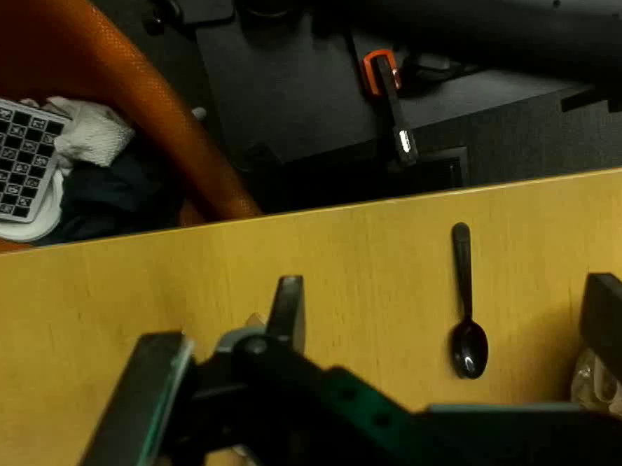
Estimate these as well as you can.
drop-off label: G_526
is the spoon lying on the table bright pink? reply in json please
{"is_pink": false, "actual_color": "black"}
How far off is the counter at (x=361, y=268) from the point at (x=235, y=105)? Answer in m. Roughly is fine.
0.20 m.
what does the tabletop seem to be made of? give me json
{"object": "tabletop", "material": "wood or wood veneer"}
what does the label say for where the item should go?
the drop-off label is G_526.
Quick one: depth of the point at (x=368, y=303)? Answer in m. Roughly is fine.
0.52 m.
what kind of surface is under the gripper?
it's a light yellowish-brown table or counter with a wood-grain look.
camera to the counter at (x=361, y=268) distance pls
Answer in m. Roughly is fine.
0.52 m.
